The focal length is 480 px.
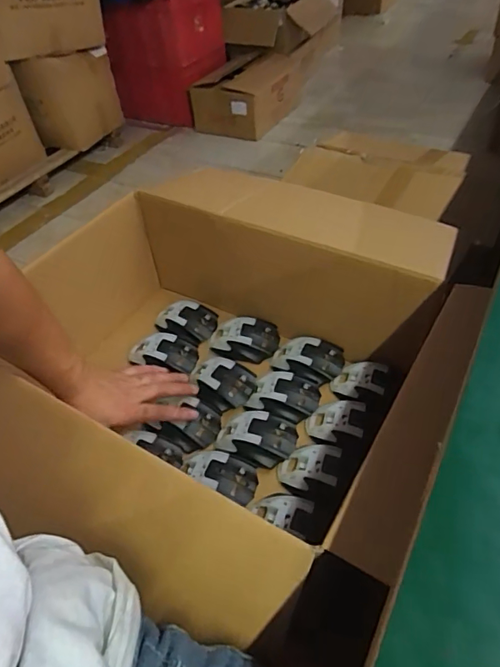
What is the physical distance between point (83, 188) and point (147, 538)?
1.947 m

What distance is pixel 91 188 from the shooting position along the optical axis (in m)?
2.093

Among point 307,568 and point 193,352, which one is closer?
point 307,568

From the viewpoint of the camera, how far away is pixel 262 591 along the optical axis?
0.389m

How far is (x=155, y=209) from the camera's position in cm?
77.0

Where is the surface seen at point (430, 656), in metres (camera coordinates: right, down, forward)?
(0.080, 0.143, 0.224)

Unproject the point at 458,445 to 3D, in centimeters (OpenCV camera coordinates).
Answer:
(12.5, 6.7, 29.4)

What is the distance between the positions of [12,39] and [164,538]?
189.4 cm

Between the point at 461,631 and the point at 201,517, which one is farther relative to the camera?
the point at 201,517

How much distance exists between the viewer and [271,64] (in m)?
2.119

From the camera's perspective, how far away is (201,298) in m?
0.853

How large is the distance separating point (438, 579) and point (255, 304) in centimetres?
56.5

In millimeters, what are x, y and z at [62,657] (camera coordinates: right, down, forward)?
(-108, 186, 288)

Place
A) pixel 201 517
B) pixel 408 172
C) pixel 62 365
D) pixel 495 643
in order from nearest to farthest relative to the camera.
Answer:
pixel 495 643, pixel 201 517, pixel 62 365, pixel 408 172

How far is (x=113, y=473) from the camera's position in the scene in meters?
0.454

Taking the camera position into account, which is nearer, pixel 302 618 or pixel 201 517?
pixel 201 517

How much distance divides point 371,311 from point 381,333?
38mm

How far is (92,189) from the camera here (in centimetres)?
208.9

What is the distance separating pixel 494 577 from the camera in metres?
0.242

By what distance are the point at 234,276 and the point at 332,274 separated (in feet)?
0.592

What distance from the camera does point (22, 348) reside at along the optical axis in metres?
0.467

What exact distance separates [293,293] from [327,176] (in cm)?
48.5

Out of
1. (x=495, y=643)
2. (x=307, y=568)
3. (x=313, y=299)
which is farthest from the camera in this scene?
(x=313, y=299)
